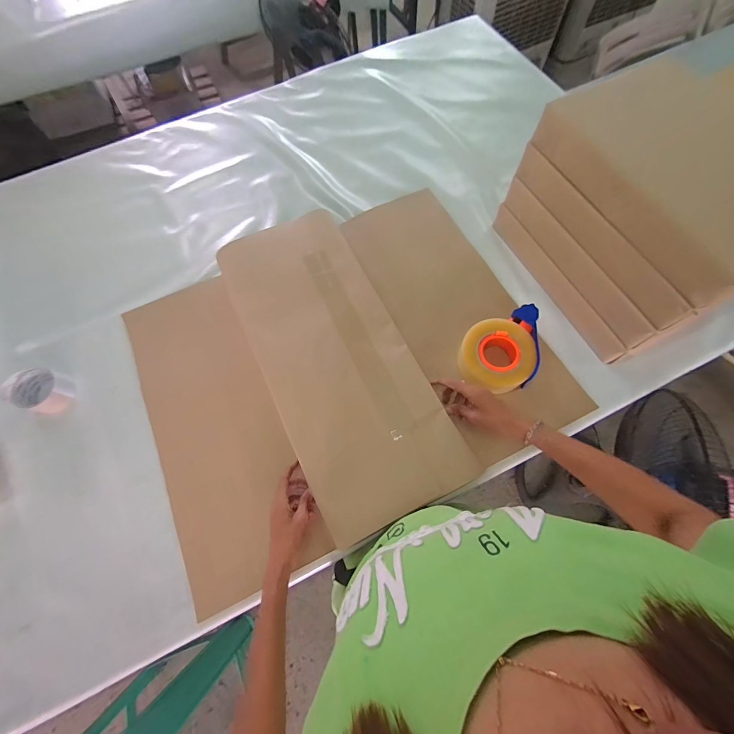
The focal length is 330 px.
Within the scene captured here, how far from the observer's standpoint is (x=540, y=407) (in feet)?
1.922

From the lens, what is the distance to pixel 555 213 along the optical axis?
582mm

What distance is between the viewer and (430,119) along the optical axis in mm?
845

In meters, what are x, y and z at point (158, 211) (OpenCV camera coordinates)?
(-0.503, -0.376, 0.790)

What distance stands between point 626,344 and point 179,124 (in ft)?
3.873

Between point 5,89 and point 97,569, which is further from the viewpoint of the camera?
point 5,89

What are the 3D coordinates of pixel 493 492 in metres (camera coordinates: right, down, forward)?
(0.475, 0.472, 1.230)

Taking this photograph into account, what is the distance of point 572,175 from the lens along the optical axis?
52.5 cm

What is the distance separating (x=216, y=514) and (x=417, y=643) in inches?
17.01

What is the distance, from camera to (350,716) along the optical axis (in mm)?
189

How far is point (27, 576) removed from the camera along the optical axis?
532 millimetres

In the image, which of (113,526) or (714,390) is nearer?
(113,526)

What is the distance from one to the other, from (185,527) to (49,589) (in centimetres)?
22.8

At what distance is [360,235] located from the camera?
0.707 metres

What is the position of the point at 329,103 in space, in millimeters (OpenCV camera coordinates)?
(-104, -732, 907)

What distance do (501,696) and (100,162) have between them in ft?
3.837

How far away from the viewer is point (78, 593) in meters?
0.523

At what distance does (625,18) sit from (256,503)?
2.290 m

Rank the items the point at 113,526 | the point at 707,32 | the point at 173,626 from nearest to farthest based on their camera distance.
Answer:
the point at 173,626
the point at 113,526
the point at 707,32

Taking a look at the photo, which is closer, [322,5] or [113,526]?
[113,526]

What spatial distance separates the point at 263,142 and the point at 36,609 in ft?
3.458

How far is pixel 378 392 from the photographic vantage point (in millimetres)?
558

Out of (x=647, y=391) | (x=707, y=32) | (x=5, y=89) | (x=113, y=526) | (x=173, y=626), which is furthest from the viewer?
(x=5, y=89)
